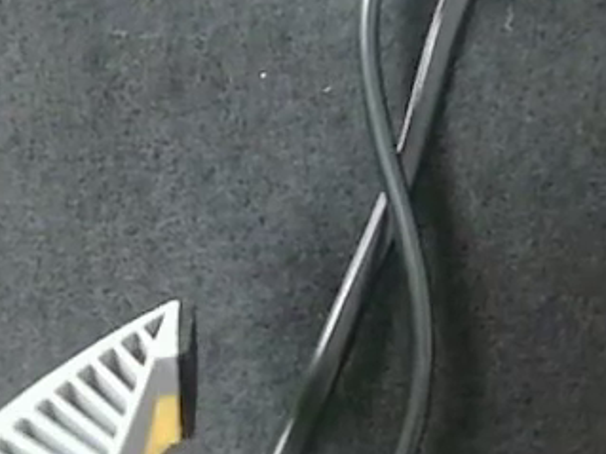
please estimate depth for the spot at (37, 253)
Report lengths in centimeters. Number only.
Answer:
15.8
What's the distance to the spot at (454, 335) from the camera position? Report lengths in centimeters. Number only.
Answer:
14.0
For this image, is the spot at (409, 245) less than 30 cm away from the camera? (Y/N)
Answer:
Y
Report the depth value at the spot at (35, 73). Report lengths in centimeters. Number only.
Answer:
16.1
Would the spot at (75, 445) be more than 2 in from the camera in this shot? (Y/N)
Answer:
Y
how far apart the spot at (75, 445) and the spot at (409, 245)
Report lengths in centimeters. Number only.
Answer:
6.1
